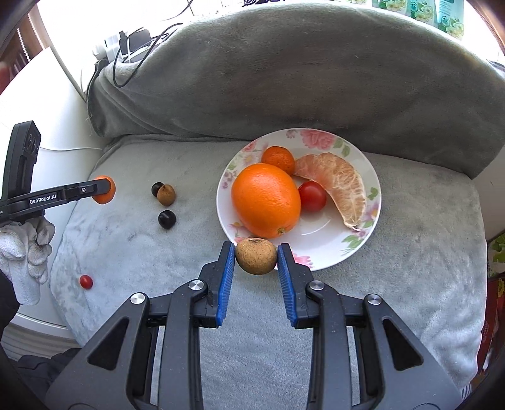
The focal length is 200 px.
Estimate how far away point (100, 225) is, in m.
0.282
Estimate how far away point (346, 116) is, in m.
0.205
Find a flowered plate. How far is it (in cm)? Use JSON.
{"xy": [319, 242], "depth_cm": 17.8}
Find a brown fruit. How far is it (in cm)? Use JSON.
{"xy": [255, 254], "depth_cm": 10.9}
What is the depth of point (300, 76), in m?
0.179
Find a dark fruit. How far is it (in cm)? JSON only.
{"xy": [167, 218], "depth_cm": 23.4}
